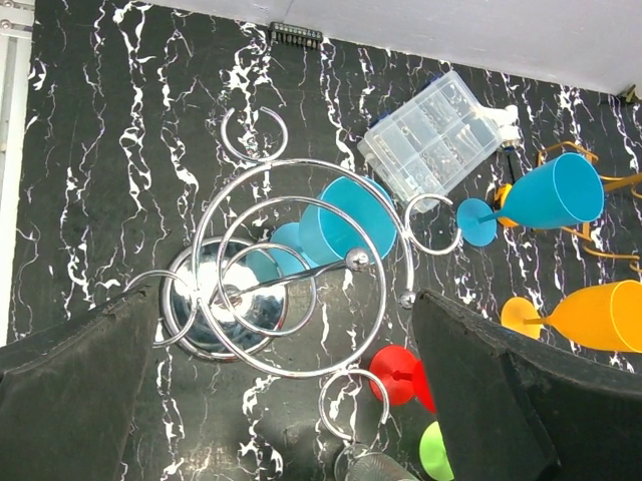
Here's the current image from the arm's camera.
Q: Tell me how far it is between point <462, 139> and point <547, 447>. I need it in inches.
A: I get 24.5 in.
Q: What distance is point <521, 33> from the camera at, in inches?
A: About 26.9 in.
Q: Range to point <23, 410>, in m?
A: Maybe 0.072 m.
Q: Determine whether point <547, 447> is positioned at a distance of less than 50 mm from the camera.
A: No.
